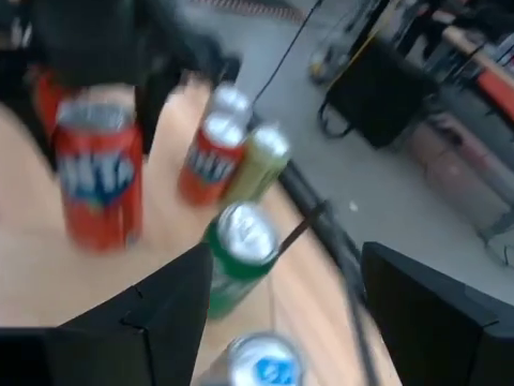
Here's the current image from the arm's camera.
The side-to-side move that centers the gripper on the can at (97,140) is 12.7 cm left.
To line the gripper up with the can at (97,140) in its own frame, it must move 0.5 cm up.
